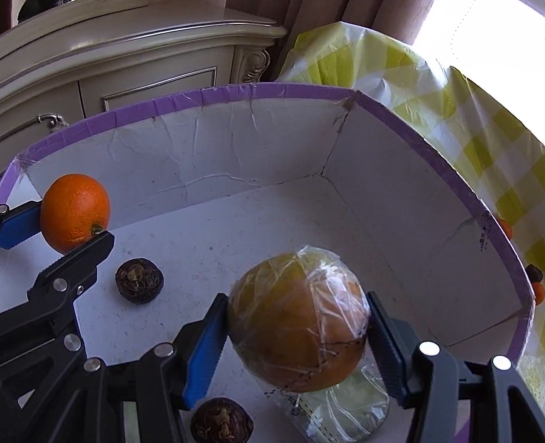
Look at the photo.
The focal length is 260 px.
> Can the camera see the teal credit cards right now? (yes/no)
no
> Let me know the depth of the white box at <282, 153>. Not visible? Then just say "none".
It's roughly 25.6 cm from the lens.
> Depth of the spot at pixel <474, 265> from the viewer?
The spot at pixel <474, 265> sits about 16.3 cm away.
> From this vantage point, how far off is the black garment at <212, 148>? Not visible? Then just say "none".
none
